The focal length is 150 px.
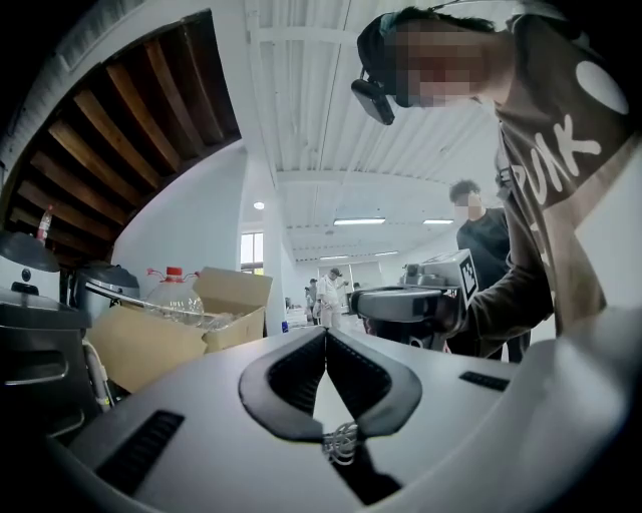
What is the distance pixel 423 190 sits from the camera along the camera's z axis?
8.466 feet

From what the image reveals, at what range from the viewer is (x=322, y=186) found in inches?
95.01

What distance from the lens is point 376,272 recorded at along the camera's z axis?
4.598 m

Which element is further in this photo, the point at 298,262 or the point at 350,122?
the point at 298,262

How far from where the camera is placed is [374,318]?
0.508 feet

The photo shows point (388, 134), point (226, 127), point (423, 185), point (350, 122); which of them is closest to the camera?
point (226, 127)

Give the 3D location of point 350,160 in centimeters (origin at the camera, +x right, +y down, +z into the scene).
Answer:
(37.5, -125.8, 179.6)

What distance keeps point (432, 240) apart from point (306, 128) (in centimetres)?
494.1

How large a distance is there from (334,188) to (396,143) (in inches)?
47.66

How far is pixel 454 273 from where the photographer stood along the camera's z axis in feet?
0.477

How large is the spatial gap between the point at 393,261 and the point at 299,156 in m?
4.117

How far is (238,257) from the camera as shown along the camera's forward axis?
1145mm

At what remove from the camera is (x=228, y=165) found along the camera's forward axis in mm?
1292

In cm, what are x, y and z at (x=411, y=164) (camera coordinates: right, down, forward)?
(143.9, -146.5, 201.4)

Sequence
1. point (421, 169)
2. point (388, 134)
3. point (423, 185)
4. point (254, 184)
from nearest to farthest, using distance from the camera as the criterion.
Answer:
point (388, 134) → point (254, 184) → point (421, 169) → point (423, 185)

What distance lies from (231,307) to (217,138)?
1.595 m

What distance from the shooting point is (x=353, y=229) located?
153.88 inches

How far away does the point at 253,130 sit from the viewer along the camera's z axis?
3.653 feet

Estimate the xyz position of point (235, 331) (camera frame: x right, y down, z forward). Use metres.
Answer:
(-0.330, 0.288, 0.493)

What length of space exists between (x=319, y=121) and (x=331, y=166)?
0.744 metres

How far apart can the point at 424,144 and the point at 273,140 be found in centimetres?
201.8

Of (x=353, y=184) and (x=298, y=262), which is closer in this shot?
(x=353, y=184)

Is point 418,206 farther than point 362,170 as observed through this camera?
Yes
